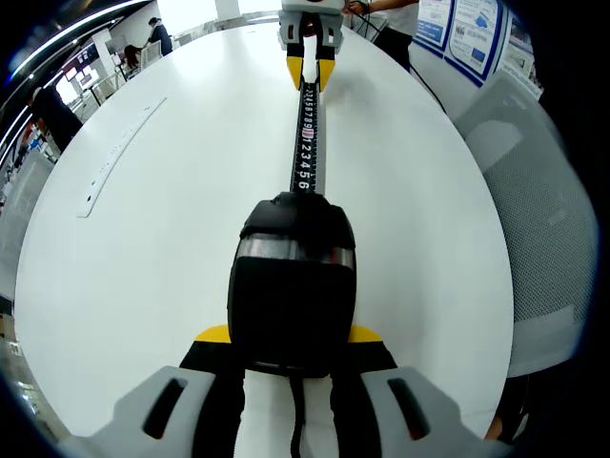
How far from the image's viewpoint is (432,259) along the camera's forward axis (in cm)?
14.6

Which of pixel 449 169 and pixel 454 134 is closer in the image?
pixel 449 169

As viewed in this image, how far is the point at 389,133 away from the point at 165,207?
27.0 cm

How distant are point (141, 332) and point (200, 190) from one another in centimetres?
14.3

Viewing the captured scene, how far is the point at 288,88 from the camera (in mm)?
261

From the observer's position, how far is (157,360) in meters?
0.11

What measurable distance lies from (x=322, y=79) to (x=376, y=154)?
122 millimetres

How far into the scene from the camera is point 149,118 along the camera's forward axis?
0.26 m

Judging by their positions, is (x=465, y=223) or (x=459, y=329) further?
(x=465, y=223)

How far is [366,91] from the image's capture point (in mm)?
263

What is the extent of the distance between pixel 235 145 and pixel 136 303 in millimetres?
190

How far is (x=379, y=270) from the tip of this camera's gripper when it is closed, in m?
0.07

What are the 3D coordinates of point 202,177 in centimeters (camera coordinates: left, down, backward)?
(9.8, -6.0, -18.1)

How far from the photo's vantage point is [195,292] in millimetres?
135

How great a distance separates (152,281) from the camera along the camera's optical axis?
13.7 cm

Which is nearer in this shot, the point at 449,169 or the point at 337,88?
the point at 449,169

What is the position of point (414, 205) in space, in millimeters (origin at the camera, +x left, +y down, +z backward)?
(-108, -30, -167)

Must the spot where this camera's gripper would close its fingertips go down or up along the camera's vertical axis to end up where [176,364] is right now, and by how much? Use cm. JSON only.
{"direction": "down", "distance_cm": 3.8}

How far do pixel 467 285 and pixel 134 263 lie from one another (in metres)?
0.31

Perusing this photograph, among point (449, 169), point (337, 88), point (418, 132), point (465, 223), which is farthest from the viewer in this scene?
point (337, 88)

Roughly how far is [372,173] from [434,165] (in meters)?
0.09

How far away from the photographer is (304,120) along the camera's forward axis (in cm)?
19.2

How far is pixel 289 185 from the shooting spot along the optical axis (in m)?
0.17

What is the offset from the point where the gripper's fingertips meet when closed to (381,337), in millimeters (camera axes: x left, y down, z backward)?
(-55, 12, -7)

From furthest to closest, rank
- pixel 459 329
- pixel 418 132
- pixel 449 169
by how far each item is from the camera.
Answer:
pixel 418 132 → pixel 449 169 → pixel 459 329

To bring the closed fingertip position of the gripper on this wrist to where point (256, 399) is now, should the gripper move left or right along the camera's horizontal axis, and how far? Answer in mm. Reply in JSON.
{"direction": "left", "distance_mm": 33}

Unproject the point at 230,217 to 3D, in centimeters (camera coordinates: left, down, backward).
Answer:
(5.8, -1.7, -16.1)
